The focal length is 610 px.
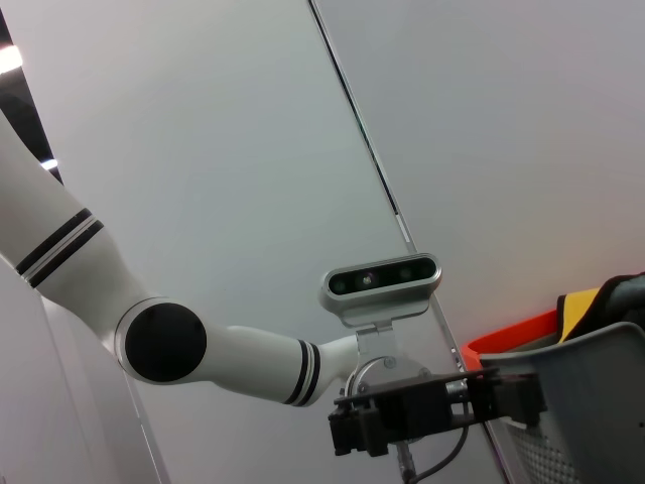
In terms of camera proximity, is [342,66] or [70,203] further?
[342,66]

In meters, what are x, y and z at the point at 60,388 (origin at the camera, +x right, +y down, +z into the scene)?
(-0.734, 0.396, 1.684)

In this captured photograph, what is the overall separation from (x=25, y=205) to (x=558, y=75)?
58.8cm

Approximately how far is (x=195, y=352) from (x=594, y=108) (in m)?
0.553

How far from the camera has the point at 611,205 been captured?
0.712m

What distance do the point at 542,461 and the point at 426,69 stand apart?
0.445m

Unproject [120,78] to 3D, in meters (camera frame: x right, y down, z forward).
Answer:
(-0.257, -0.204, 0.758)

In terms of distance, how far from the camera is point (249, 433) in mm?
697

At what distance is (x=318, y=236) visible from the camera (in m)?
0.715

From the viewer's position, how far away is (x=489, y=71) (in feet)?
2.371

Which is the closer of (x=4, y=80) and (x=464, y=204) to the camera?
(x=464, y=204)

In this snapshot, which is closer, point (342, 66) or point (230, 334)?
point (230, 334)

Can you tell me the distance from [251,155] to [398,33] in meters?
0.227

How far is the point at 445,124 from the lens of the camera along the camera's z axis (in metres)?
0.720

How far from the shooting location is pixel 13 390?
1.684 meters

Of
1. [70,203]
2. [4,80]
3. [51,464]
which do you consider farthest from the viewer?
[4,80]

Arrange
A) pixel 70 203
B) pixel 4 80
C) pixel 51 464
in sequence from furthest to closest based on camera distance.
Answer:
pixel 4 80 > pixel 51 464 > pixel 70 203

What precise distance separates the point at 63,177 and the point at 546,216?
58.3 cm

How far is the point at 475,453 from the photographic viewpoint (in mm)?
691

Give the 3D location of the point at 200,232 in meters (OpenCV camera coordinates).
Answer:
(-0.154, -0.014, 0.728)

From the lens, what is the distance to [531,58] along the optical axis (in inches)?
28.45

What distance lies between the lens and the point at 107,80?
0.758 metres

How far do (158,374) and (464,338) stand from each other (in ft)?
1.303
